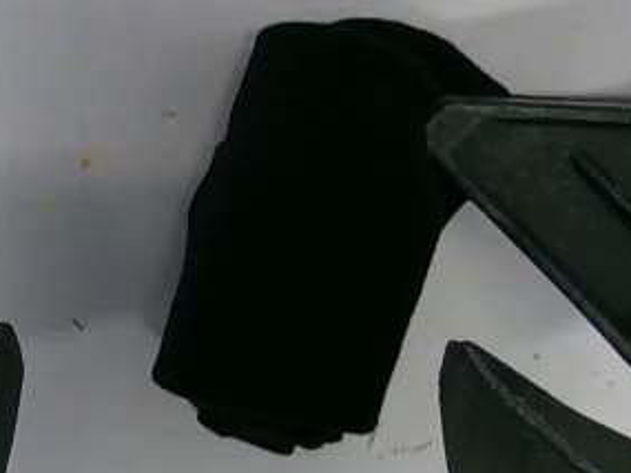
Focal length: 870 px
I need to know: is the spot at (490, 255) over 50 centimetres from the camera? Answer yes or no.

No

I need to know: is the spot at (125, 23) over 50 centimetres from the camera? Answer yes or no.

No

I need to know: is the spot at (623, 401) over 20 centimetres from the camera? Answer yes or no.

Yes

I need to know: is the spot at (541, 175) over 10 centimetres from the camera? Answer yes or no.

Yes

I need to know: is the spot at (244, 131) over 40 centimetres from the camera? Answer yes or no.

No

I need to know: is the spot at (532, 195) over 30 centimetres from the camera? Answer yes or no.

No

